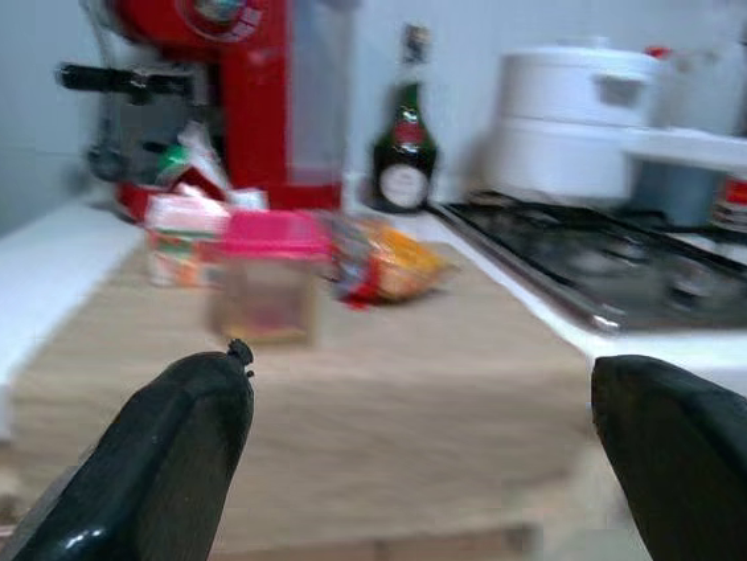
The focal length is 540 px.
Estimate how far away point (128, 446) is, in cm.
6.4
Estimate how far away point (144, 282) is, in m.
0.413
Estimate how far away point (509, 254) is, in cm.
54.2
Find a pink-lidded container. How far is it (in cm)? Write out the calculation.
Pixel: (275, 252)
Endpoints: (221, 268), (316, 283)
Apparent size = sqrt((316 - 221)**2 + (283 - 268)**2) = 96 px
Actual size ~ 5.4 cm
Distance from the camera = focal length * actual size / apparent size = 540 * 5.4 / 96 = 30.4 cm
